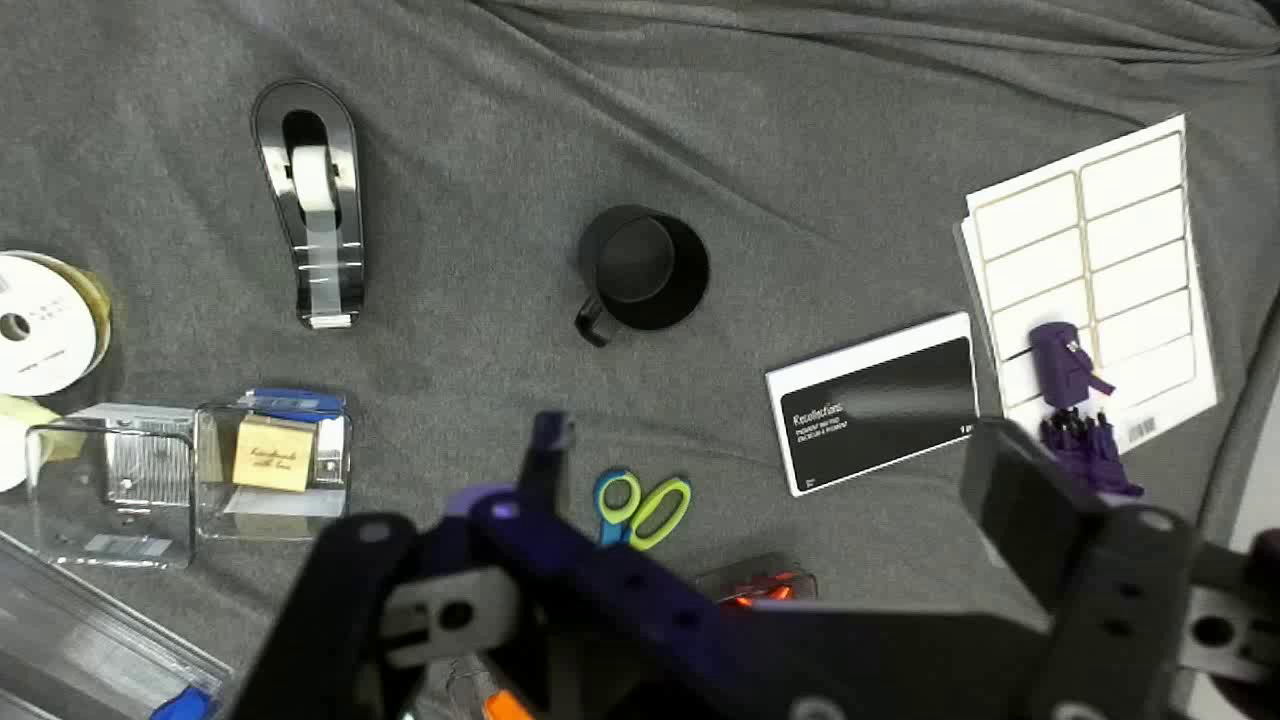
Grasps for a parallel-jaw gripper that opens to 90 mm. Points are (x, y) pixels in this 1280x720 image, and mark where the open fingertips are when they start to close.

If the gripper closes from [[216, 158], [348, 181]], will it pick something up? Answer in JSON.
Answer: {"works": false, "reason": "finger_hits_object"}

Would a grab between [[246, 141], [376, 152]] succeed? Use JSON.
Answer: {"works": true}

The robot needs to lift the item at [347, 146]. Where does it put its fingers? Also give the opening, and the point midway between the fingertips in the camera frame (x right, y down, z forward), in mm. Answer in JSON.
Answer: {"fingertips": [[268, 209], [381, 203]], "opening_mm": 77, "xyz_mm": [-228, -113, 531]}

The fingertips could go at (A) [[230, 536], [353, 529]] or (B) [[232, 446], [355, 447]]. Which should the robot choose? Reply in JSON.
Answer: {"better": "B", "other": "slips"}

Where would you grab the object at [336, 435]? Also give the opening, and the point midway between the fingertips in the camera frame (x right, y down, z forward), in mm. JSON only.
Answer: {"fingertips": [[231, 459], [341, 476]], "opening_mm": 81, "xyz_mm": [-276, 82, 574]}

